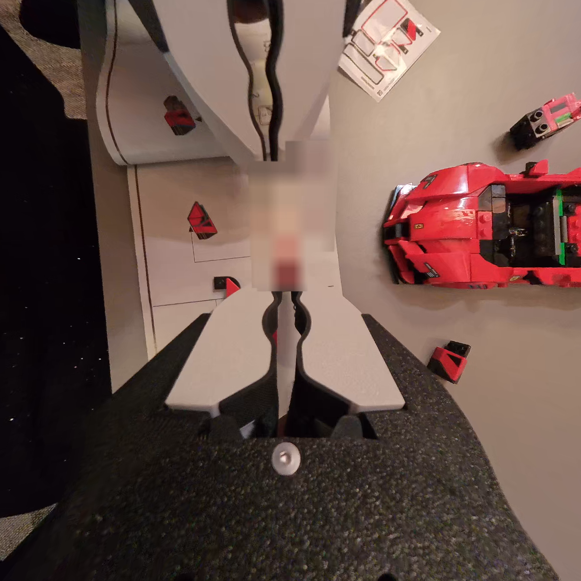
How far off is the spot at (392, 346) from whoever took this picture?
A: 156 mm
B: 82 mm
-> B
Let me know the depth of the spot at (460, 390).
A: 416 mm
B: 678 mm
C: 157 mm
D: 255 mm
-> C
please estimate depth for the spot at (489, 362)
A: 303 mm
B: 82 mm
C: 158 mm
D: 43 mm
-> C
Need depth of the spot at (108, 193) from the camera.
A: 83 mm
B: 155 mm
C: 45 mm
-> B
